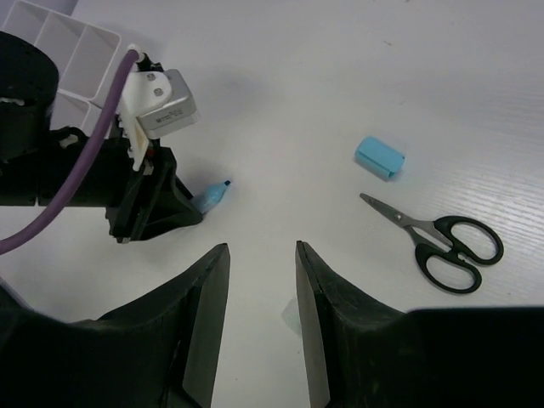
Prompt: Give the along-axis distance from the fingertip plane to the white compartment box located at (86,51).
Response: approximately 353 millimetres

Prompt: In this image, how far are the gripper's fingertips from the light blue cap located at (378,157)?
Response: approximately 182 millimetres

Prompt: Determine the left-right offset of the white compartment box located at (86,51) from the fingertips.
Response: left by 237 millimetres

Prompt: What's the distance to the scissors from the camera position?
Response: approximately 266 millimetres

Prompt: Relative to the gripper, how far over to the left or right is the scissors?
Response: right by 137 millimetres

